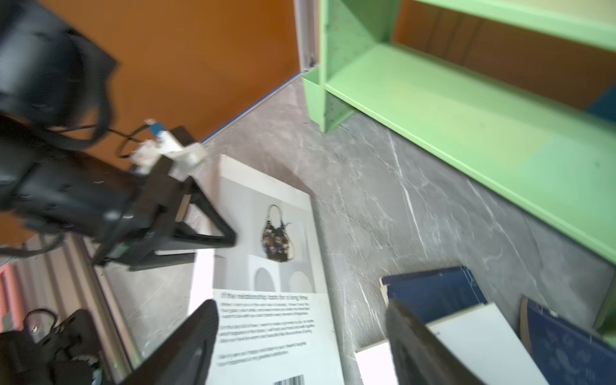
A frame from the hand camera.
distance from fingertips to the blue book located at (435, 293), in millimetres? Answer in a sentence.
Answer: Measured from the fingertips, the blue book located at (435, 293) is 282 mm away.
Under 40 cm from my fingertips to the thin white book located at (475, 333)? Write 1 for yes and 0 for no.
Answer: 1
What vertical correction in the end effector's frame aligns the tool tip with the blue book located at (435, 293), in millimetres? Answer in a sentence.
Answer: The up/down move of the end effector in its own frame that lines it up with the blue book located at (435, 293) is 164 mm down.
